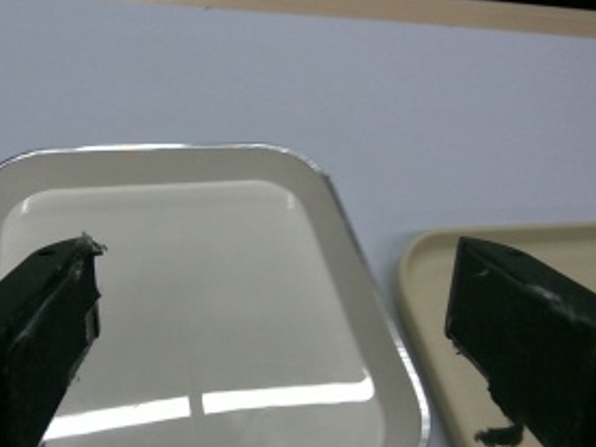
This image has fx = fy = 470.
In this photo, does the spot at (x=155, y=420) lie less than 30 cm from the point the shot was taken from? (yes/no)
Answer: yes
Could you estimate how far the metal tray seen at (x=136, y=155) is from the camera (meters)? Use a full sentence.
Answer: Seen from the camera, the metal tray seen at (x=136, y=155) lies at a depth of 0.230 m.
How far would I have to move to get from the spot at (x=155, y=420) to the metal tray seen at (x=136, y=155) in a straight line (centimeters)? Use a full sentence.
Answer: The 3D distance between the spot at (x=155, y=420) and the metal tray seen at (x=136, y=155) comes to 12.9 cm.
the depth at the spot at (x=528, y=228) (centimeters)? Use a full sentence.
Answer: The camera is separated from the spot at (x=528, y=228) by 27.1 cm.
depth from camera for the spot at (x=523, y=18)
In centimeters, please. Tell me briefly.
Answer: The depth of the spot at (x=523, y=18) is 72.2 cm.
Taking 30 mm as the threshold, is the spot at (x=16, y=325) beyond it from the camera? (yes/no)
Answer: yes
